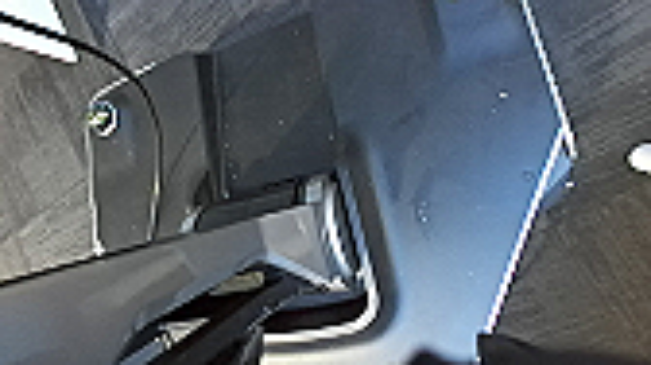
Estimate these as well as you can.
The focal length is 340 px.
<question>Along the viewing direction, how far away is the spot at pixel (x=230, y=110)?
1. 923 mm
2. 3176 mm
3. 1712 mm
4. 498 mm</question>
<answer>4.</answer>
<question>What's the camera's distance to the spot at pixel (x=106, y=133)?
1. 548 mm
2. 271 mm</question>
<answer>1.</answer>
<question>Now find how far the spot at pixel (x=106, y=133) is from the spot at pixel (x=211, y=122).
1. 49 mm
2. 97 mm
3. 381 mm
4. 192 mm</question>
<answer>4.</answer>
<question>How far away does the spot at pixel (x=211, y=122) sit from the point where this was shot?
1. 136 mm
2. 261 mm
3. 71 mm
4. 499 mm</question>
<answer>4.</answer>
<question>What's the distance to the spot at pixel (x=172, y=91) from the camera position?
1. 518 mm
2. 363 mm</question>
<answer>1.</answer>
